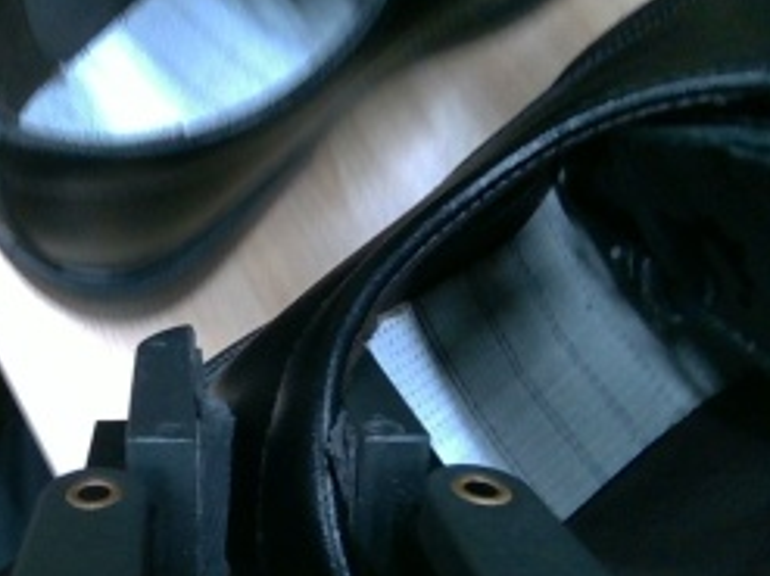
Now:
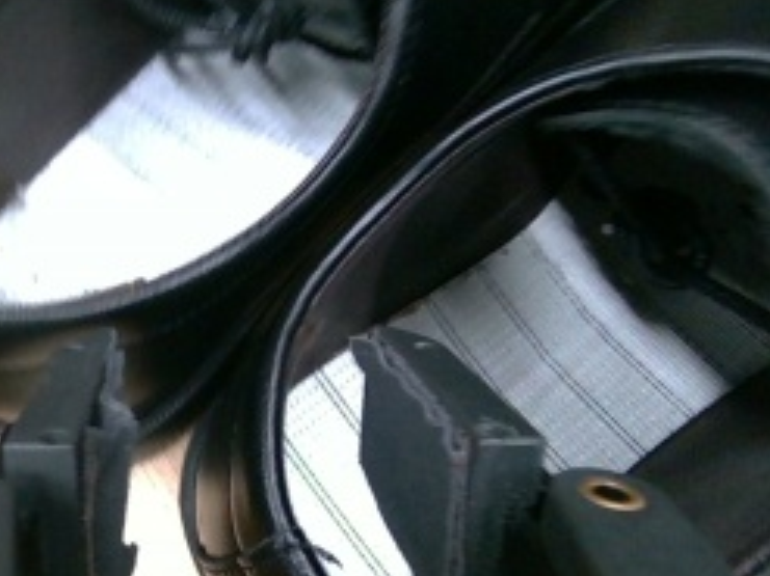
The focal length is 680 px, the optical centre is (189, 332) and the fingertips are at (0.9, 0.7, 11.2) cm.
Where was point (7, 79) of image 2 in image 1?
out of view
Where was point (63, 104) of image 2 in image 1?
out of view
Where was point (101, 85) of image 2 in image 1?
out of view
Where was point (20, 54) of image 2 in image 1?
out of view
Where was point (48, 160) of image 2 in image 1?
[87, 41]
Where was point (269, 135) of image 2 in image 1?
[282, 38]
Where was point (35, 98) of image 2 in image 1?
out of view
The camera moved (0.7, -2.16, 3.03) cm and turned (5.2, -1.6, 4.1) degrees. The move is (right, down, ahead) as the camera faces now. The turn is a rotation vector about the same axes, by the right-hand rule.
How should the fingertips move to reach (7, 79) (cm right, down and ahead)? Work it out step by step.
Match in image 1: out of view, so can't triangulate
Depth ≈ 15.7 cm
Right of the camera = (x − centre x) × depth ÷ focal length = (7 − 189) × 15.7 ÷ 680 = -4.2 cm
Down from the camera = (y − centre y) × depth ÷ focal length = (79 − 332) × 15.7 ÷ 680 = -5.8 cm
Offset = (right, down, depth) − fingertips = (-4.2, -5.8, 15.7) − (0.9, 0.7, 11.2) = (-5.1, -6.5, 4.5) cm
Would closing now pinch that exact spot? no
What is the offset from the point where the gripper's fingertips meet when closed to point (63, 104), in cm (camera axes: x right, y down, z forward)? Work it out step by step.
Match in image 1: out of view, so can't triangulate
Depth ≈ 18.2 cm
Right of the camera = (x − centre x) × depth ÷ focal length = (63 − 189) × 18.2 ÷ 680 = -3.4 cm
Down from the camera = (y − centre y) × depth ÷ focal length = (104 − 332) × 18.2 ÷ 680 = -6.1 cm
Offset = (right, down, depth) − fingertips = (-3.4, -6.1, 18.2) − (0.9, 0.7, 11.2) = (-4.3, -6.8, 7.0) cm
Would closing now pinch that exact spot? no
